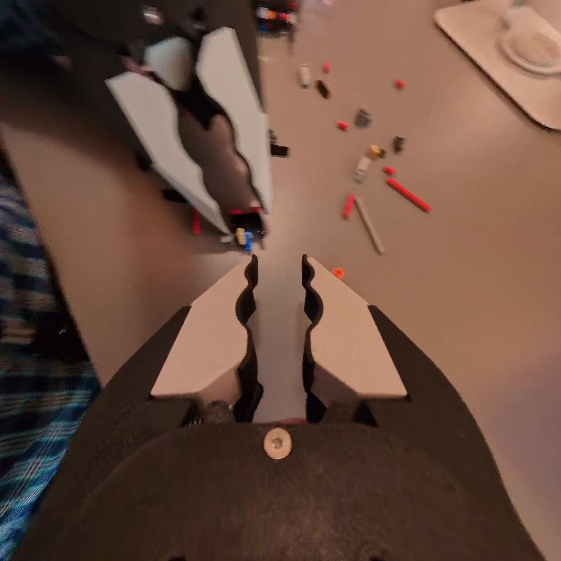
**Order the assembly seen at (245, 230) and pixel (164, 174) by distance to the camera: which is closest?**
Pixel (164, 174).

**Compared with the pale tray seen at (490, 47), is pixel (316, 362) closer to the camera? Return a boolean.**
True

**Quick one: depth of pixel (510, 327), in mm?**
185 mm.

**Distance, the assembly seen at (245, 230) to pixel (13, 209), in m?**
0.160 m.

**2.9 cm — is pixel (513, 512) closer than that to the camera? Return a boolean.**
False

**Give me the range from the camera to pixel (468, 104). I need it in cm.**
26.3 cm.

